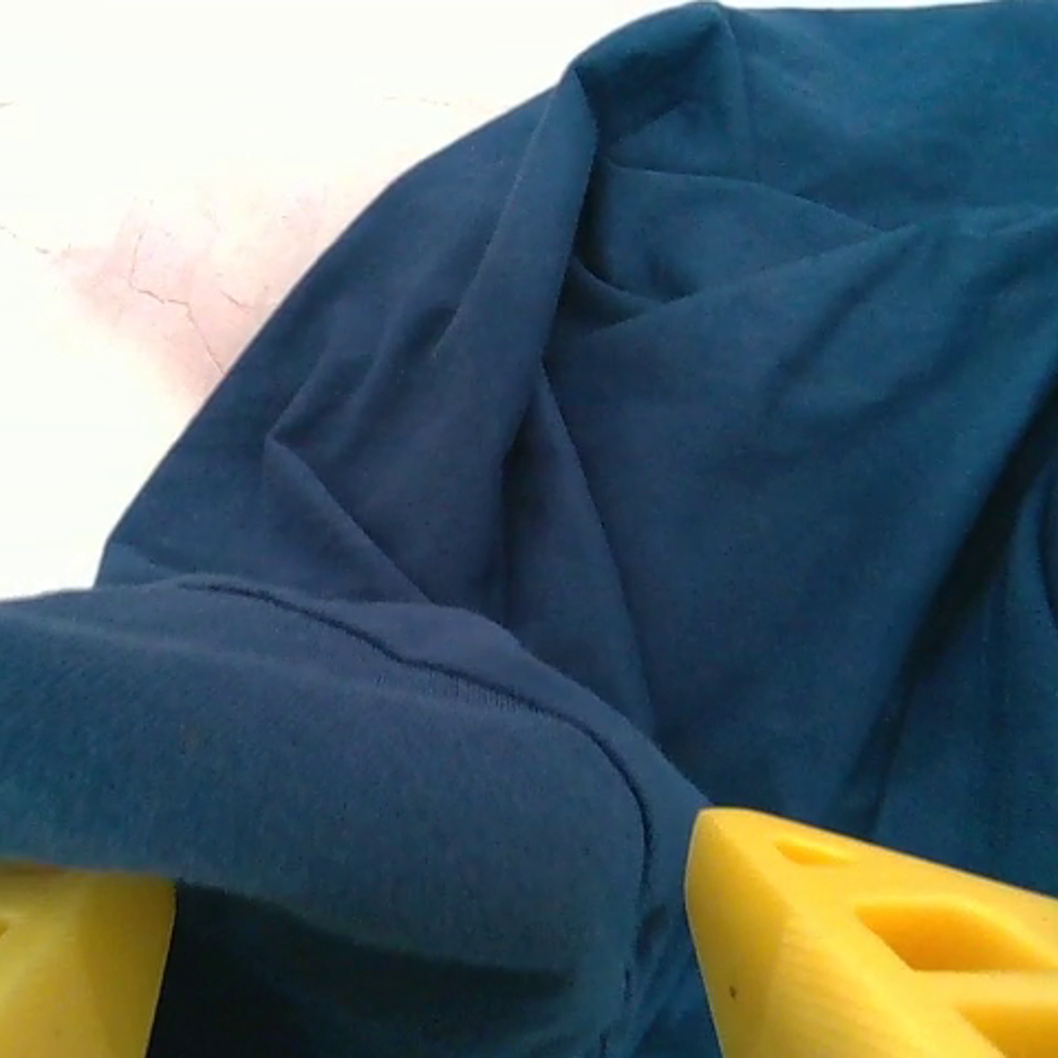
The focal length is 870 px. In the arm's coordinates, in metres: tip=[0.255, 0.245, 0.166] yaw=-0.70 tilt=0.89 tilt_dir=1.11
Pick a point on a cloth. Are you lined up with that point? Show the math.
Cloth: pixel (666, 472)
Spot straight below the gripper: (426, 858)
Gap right in the picture ≈ 0.031 m
Gap up in the picture ≈ 0.102 m
Picture right, in the arm's axes = (cos(yaw), sin(yaw)) = (cos(-0.70), sin(-0.70)) = (0.765, -0.644)
Picture up, in the arm's axes = (-sin(yaw), cos(yaw)) = (0.644, 0.765)
Move = gap right · picture right + gap up · picture up = 0.031 · (0.765, -0.644) + 0.102 · (0.644, 0.765) = (0.089, 0.058) m
New position = tip + move = (0.255, 0.245) + (0.089, 0.058) = (0.344, 0.303) m
Distance to move = √(0.089² + 0.058²) = 0.106 m
Lined up (within 0.02 m)? 0.106 ≥ 0.02, so no
